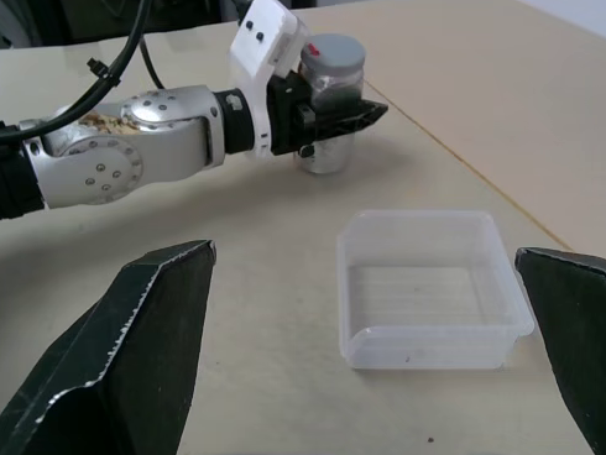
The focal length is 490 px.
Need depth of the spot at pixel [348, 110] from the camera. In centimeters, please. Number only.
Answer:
36.6
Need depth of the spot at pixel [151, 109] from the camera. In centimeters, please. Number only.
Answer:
31.7
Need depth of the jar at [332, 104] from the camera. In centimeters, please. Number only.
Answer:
35.8
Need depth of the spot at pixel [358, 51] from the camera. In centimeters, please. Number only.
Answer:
36.0
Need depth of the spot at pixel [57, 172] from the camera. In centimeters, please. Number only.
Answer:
29.7
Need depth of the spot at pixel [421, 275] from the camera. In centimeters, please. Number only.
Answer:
32.5
